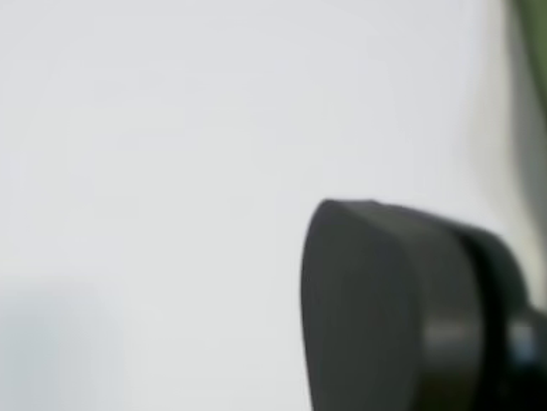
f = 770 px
The z-distance from the camera to the surface at [260, 174] is 0.204 m.
The distance between the lens and the surface at [516, 78] is 0.204 m.
The straight-line distance between the surface at [2, 29] and the surface at [390, 36] is 0.107 m.
Judging by eye, the surface at [390, 36] is 0.206 m from the camera.
Judging by eye, the surface at [2, 29] is 0.221 m from the camera.
The 3D distance between the surface at [516, 78] and the surface at [260, 174] comes to 0.063 m.
